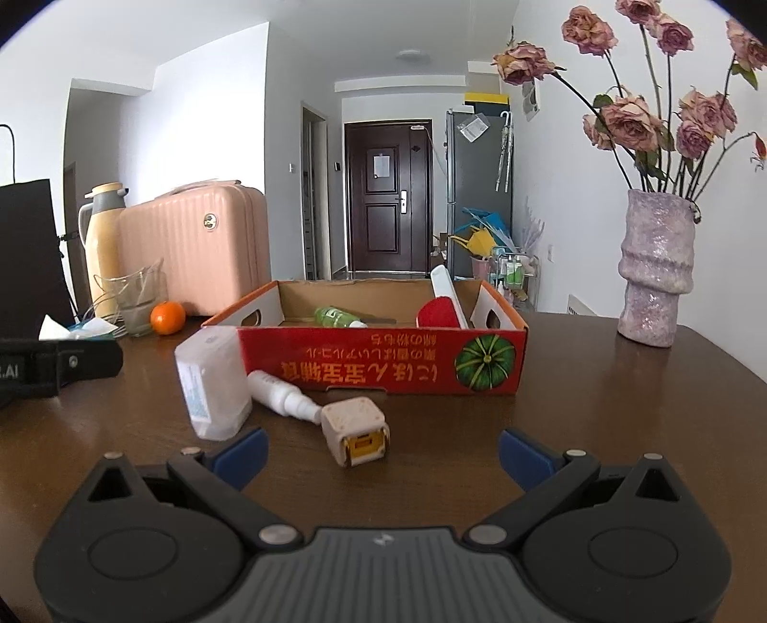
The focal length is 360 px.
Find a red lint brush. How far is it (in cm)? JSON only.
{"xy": [444, 307], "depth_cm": 41.1}
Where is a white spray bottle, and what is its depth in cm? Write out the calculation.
Location: (283, 396)
Endpoints: (277, 413), (291, 384)
Size in the image = √((291 - 277)² + (413 - 384)²) = 32 px
Actual size ≈ 2.9 cm
Depth = focal length · actual size / size in the image = 360 · 2.9 / 32 = 32.6 cm
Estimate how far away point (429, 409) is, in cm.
32.7
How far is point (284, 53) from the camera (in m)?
2.38
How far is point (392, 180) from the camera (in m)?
4.45
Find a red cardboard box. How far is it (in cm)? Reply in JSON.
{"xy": [379, 357], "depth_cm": 33.6}
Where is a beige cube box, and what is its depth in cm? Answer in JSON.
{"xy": [355, 424], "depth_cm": 25.1}
